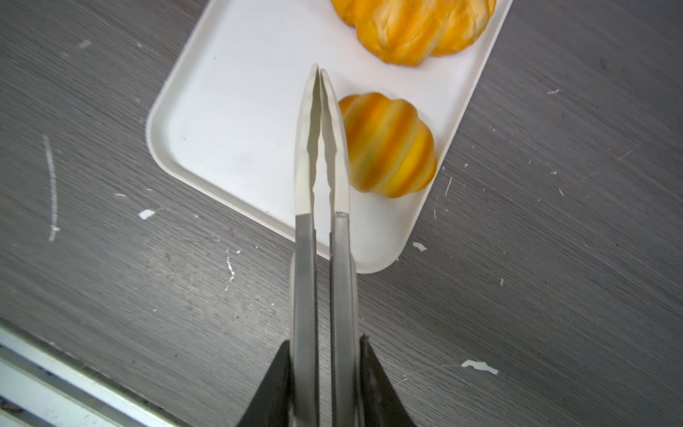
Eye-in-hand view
**Give me the range from the camera to the table @ column 555, row 259.**
21.9 cm

**Which is closer: the ridged roll @ column 387, row 147, the surface at column 594, row 322?**
The ridged roll @ column 387, row 147

**Find the depth of the white tray @ column 240, row 110.**
19.9 cm

